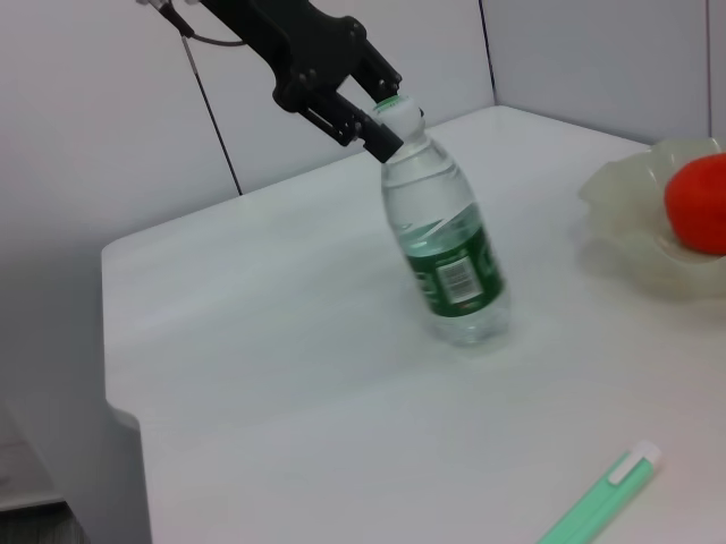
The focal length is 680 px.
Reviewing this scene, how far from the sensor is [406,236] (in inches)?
17.95

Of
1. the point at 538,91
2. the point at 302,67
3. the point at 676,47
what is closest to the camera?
the point at 302,67

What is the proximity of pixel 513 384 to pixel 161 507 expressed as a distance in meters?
0.24

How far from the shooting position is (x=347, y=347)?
54.4cm

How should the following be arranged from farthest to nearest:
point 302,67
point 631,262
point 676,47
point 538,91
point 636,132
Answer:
point 538,91 → point 636,132 → point 676,47 → point 631,262 → point 302,67

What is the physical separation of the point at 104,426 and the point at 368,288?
59.0cm

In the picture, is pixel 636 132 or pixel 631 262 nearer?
pixel 631 262

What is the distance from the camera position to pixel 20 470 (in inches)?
62.38

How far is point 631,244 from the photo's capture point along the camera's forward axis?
0.48 metres

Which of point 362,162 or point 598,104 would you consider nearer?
point 598,104

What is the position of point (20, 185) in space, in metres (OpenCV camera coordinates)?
(-0.432, -0.109, 0.857)

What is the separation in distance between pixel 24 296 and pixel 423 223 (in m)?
0.68

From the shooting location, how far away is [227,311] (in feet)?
2.13

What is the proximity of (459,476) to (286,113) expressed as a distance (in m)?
0.67

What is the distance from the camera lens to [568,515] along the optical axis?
1.128ft

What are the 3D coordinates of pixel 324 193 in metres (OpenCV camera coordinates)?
(-0.058, -0.102, 0.873)

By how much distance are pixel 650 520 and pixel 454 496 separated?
100mm

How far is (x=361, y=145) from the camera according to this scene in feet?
3.26

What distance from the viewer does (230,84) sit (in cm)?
90.7

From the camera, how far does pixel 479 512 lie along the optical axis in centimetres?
36.9

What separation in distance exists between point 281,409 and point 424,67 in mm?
646

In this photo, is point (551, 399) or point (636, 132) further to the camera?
point (636, 132)

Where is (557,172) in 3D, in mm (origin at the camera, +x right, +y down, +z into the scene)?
(203, -110, 750)
